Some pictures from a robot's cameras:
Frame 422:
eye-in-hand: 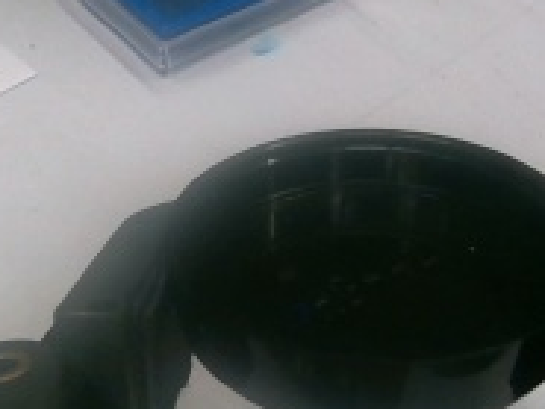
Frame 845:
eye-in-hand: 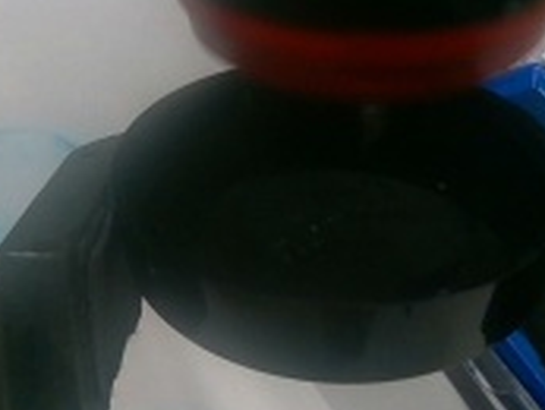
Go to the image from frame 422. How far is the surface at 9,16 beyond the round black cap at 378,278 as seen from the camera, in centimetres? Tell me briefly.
12.4 cm more distance.
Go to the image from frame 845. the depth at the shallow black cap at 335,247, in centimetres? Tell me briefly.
About 10.0 cm.
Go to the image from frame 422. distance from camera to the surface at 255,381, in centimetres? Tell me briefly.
8.0 cm, roughly.
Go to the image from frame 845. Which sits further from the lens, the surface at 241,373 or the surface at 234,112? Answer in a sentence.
The surface at 241,373 is farther.
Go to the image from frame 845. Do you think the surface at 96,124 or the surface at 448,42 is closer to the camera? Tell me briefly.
Going with the surface at 448,42.
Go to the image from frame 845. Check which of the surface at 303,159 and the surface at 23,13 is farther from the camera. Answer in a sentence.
The surface at 23,13 is deeper.
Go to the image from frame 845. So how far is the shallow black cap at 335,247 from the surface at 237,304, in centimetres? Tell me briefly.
Roughly 2.8 cm in a straight line.
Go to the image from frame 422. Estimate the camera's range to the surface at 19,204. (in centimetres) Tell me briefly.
Maybe 18.0 cm.
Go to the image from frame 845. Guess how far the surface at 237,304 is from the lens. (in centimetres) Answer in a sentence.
The surface at 237,304 sits about 7.6 cm away.
